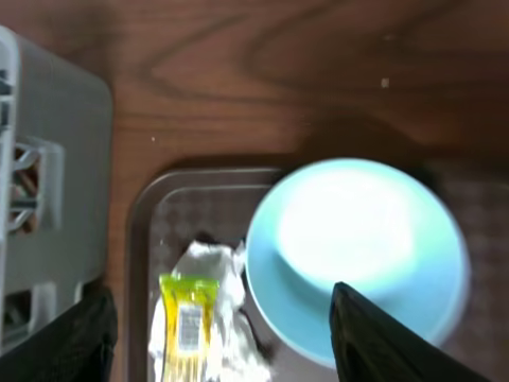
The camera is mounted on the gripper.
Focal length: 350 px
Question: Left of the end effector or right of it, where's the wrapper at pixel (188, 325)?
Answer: That's left.

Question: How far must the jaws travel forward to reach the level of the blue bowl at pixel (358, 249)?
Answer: It's 12.1 cm.

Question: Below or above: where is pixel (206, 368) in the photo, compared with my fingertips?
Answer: Pixel (206, 368) appears below the fingertips in the photo.

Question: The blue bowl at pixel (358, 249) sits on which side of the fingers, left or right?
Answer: It's right for the blue bowl at pixel (358, 249).

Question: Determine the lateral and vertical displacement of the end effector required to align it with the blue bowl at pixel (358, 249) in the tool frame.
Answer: Move the gripper 9.5 cm to the right and 6.1 cm down.

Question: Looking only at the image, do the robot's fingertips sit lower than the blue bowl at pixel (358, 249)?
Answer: Yes.

